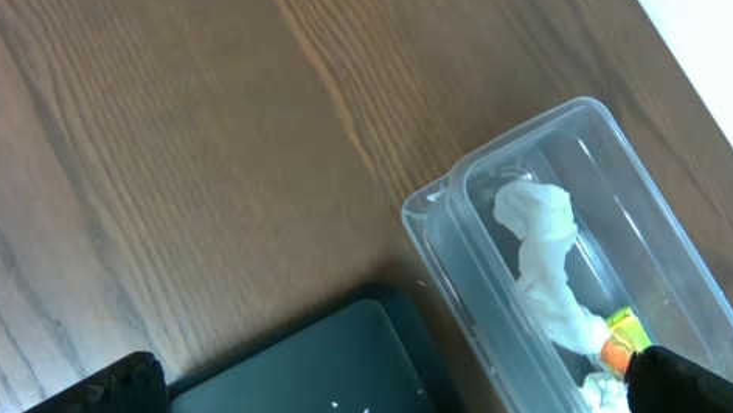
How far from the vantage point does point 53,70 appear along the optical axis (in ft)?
1.213

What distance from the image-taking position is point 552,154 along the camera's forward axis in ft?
1.352

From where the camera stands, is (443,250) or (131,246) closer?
(131,246)

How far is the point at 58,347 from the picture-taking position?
32.8 centimetres

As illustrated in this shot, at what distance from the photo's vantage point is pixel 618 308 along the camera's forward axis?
0.419 meters

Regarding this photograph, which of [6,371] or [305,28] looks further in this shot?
[305,28]

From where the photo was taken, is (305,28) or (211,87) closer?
(211,87)

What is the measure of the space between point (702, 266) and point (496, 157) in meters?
0.233

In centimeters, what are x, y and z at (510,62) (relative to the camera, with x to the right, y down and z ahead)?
(13.3, -13.3, 45.8)

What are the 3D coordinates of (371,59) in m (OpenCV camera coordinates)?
(0.005, -0.125, 0.427)

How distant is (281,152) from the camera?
391 mm

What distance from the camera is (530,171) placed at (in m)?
0.410

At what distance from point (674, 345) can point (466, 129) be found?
262 mm

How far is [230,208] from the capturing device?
37.2cm

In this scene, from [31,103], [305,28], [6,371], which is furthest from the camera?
[305,28]

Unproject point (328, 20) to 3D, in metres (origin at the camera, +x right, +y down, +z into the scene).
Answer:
(-0.032, -0.158, 0.428)

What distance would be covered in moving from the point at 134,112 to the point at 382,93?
0.190 metres

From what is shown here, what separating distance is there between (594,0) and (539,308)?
329 mm

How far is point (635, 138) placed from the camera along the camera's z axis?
0.470 m

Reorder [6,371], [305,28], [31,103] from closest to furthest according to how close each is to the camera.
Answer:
[6,371], [31,103], [305,28]

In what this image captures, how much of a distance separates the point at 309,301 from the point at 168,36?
0.757 feet

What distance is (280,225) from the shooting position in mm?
377

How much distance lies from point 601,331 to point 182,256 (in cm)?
31.8
